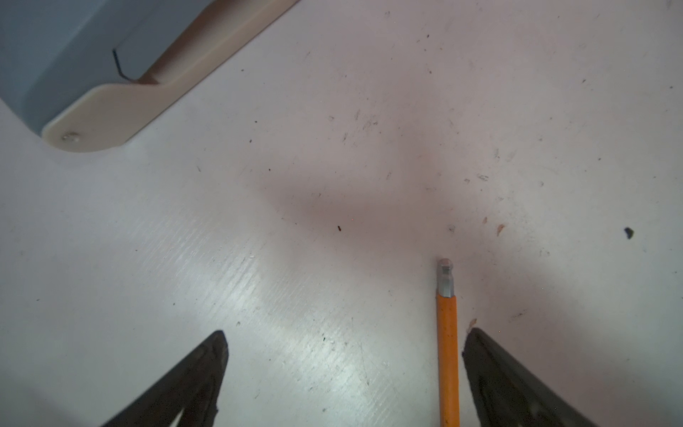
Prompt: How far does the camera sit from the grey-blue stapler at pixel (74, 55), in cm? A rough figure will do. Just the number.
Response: 9

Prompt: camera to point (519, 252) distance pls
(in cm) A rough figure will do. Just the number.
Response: 16

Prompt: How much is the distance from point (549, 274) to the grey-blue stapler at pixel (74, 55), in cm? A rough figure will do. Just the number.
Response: 27

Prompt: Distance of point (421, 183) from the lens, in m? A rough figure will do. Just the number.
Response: 0.15

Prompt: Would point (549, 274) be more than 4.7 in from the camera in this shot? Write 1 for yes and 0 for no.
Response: 1

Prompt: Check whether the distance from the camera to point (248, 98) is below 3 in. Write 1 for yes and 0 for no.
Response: 0

